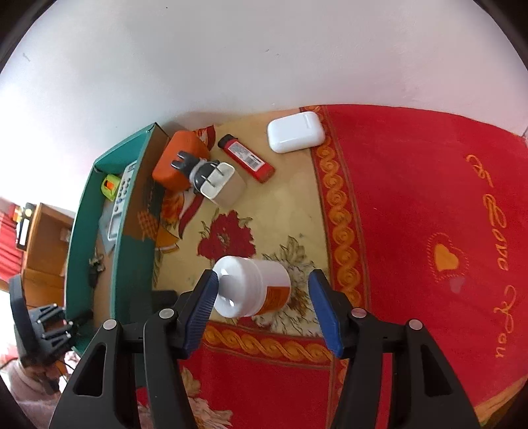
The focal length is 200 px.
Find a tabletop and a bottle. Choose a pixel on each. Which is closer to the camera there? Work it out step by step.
Tabletop: at (412, 204), depth ~ 14.2 cm
Bottle: at (252, 286), depth ~ 11.2 cm
Depths: 11.2 < 14.2
Closer: bottle
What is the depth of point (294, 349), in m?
0.137
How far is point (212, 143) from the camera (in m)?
0.237
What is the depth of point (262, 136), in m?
0.214
